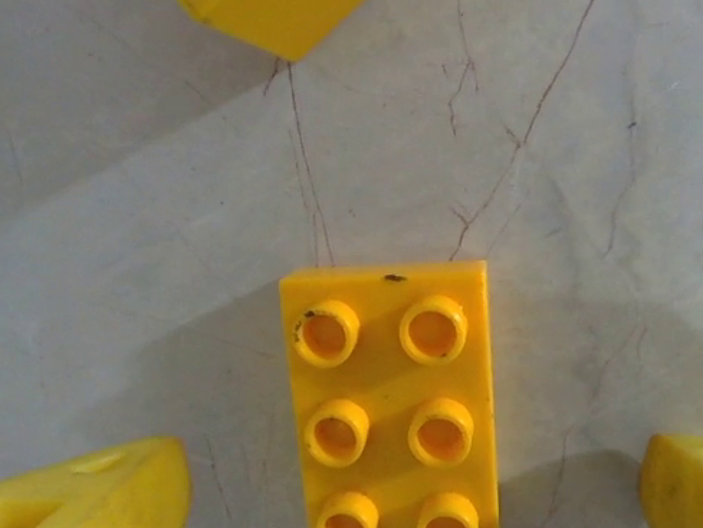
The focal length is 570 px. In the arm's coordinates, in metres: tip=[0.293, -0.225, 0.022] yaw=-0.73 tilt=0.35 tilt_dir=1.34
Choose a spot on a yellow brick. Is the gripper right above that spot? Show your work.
Yellow brick: pixel (391, 440)
Where the gripper would land: (414, 467)
Offset right in the image: about -0.002 m
Offset up in the image: about 0.007 m
Image right, in the arm's axes = (cos(yaw), sin(yaw)) = (cos(-0.73), sin(-0.73)) = (0.745, -0.667)
Image up, in the arm's axes = (-sin(yaw), cos(yaw)) = (0.667, 0.745)
Move = offset right * image right + offset up * image up = -0.002 * (0.745, -0.667) + 0.007 * (0.667, 0.745) = (0.003, 0.007) m
Goal = tip + move = (0.293, -0.225) + (0.003, 0.007) = (0.296, -0.218) m
Distance to move = sqrt(0.003^2 + 0.007^2) = 0.008 m
Lined up (within 0.02 m)? 0.008 < 0.02, so yes
